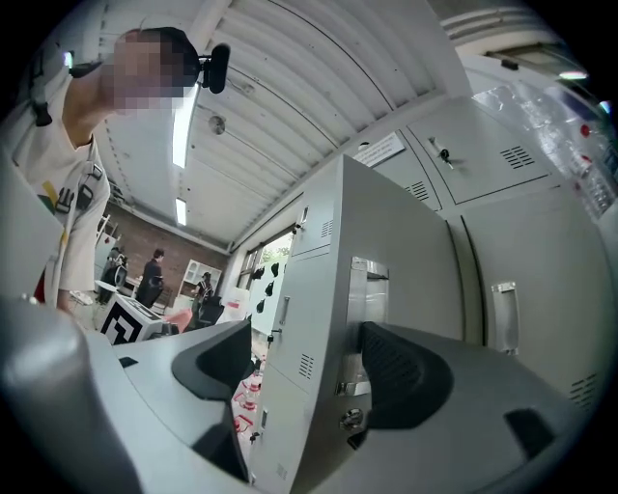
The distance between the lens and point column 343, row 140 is 141 centimeters.
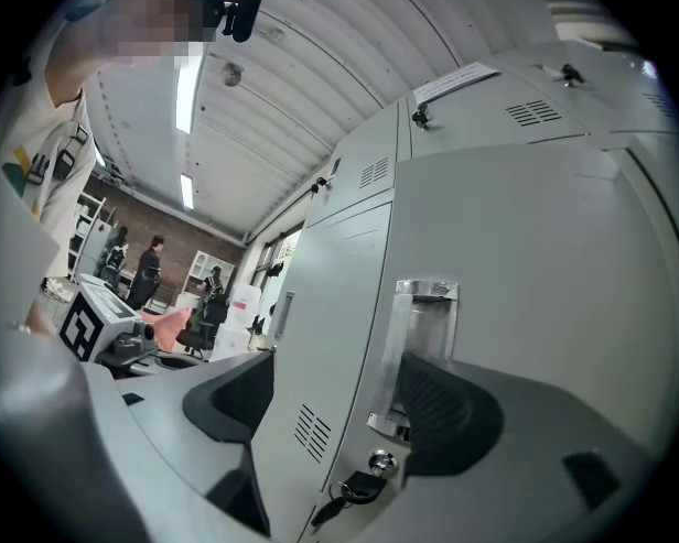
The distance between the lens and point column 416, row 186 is 20 centimeters.
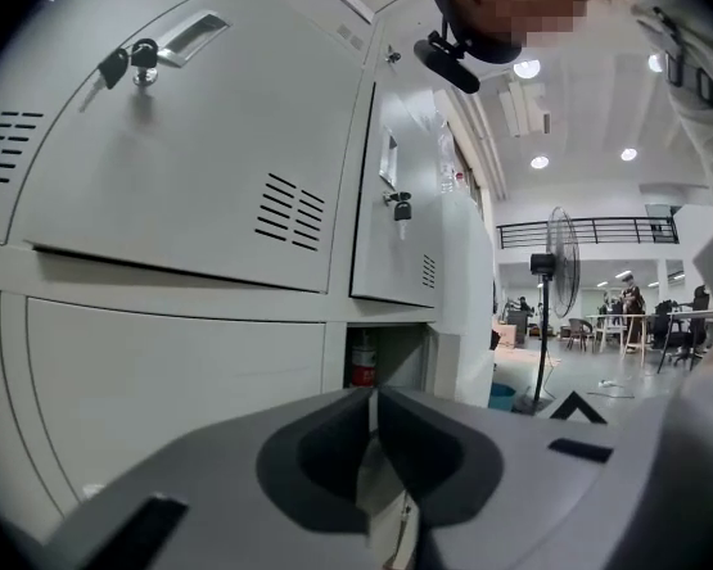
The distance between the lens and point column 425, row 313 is 37 centimeters.
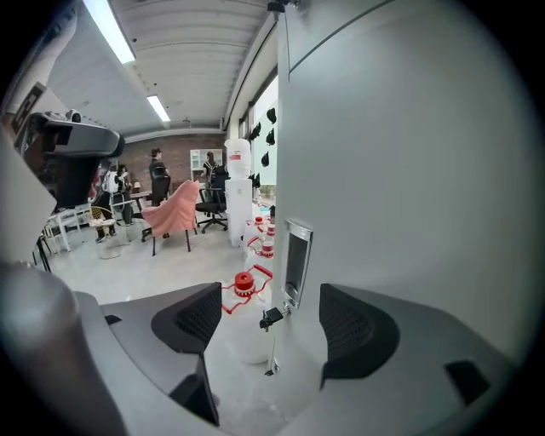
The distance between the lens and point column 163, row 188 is 167 centimeters.
